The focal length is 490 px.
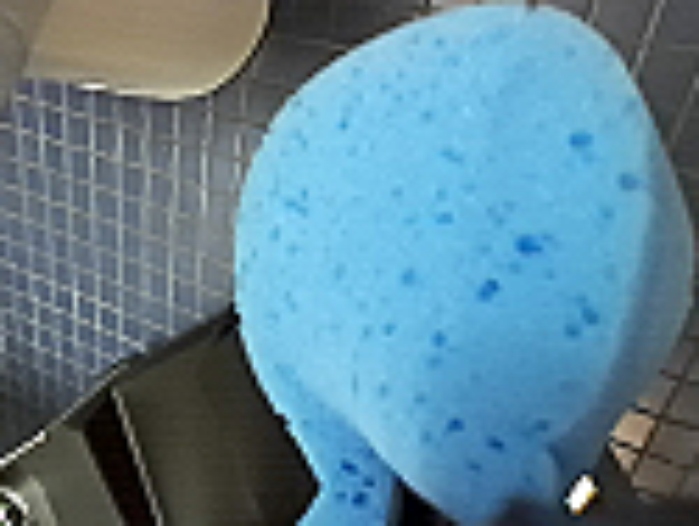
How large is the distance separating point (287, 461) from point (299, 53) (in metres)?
0.441

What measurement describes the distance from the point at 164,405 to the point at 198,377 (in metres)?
0.064

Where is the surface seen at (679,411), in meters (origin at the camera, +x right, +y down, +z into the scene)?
(0.367, 0.165, 0.525)

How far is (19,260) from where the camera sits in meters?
0.904

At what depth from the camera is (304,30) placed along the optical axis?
0.557 m

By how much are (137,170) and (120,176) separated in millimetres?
36

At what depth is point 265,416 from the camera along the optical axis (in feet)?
1.430

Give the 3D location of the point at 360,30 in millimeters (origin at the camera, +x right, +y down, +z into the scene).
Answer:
(13, -253, 532)

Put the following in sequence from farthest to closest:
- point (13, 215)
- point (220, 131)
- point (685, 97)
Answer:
1. point (13, 215)
2. point (220, 131)
3. point (685, 97)

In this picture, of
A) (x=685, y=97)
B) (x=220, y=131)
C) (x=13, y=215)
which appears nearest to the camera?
(x=685, y=97)

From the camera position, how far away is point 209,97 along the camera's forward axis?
63.5cm

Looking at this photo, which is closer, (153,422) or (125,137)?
(153,422)

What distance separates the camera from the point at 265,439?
0.440m

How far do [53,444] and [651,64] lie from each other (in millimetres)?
718

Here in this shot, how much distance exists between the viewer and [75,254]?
837 mm

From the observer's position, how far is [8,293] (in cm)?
95.3

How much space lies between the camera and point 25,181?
831mm

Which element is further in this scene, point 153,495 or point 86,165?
point 86,165

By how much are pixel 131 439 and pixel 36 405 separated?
672mm

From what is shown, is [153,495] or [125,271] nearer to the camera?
[153,495]

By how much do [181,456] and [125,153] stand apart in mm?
448

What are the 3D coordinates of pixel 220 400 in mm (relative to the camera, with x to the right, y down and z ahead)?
(-119, 127, 456)

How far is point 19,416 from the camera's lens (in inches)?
42.61
